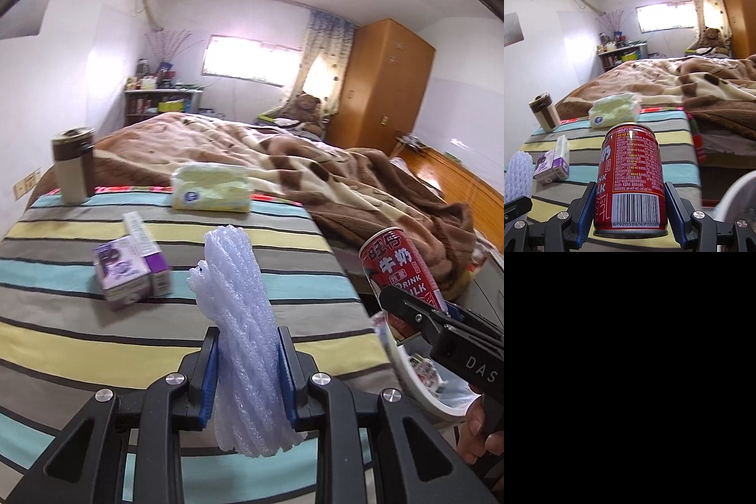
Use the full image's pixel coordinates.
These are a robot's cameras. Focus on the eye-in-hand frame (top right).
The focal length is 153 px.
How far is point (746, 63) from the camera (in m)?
0.656
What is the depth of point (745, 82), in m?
0.588
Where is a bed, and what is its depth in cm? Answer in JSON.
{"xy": [719, 90], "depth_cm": 54.0}
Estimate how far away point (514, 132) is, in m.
1.095
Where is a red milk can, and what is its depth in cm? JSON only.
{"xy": [630, 177], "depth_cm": 9.2}
